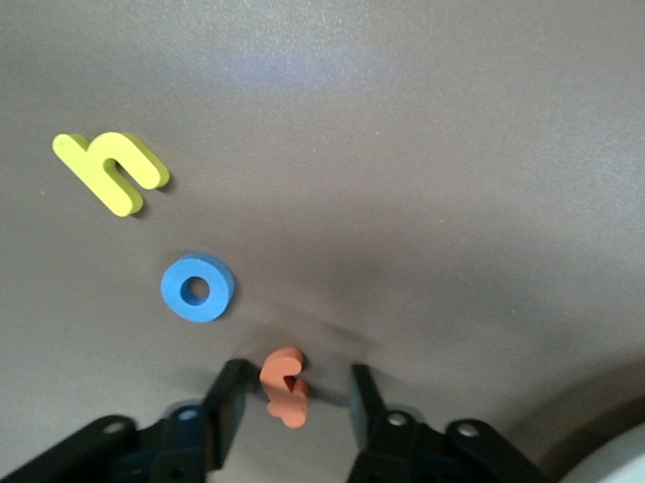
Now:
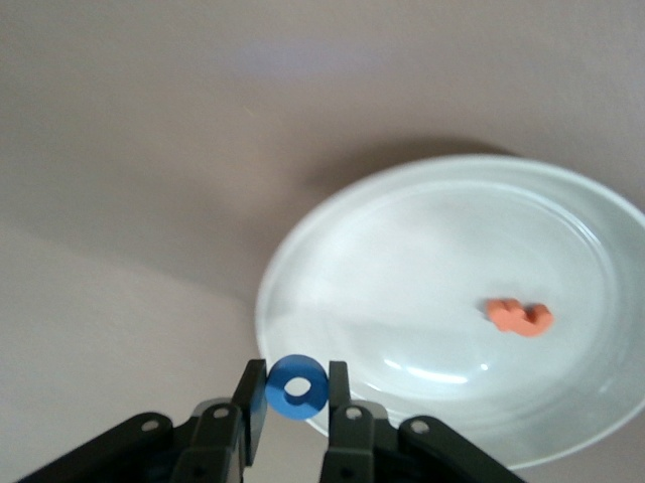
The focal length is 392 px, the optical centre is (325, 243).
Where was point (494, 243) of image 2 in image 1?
out of view
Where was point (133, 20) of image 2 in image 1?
[390, 209]
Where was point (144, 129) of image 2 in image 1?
[366, 327]
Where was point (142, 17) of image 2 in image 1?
[402, 206]
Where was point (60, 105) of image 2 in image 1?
[258, 296]
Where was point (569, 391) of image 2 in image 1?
out of view
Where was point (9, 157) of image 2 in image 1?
[162, 354]
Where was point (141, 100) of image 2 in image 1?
[373, 295]
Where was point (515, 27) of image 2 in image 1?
out of view
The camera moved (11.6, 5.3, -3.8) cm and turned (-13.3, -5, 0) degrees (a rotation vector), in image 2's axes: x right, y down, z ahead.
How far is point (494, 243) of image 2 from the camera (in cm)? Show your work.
Match in image 1: out of view, so can't triangulate
Depth ≈ 18.7 cm
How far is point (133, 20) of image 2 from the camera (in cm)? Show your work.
Match in image 1: (390, 209)
Lens distortion: small
Corrected for the turn = (390, 209) rotated by (13.3, 5, 0) degrees = (430, 112)
Shift in x = 430 - 133 = 297 px
Pixels from centre = 430 - 325 = 105 px
Depth = (focal length * move right - pixels from centre * move ahead) / shift = (392 * 11.6 - 105 * (-3.8)) / 297 = (4547.2 - (-399)) / 297 = 4946.2 / 297 = 16.7 cm
